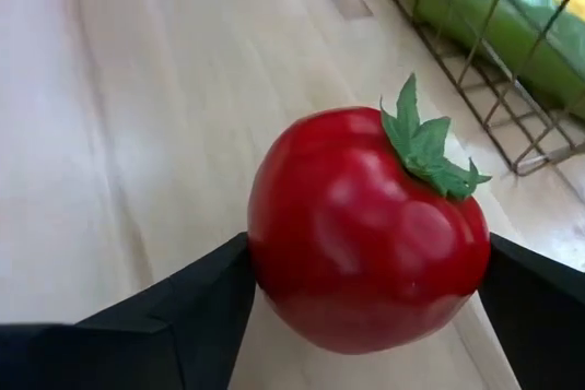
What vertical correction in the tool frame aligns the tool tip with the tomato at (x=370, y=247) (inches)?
Up: 0.7 inches
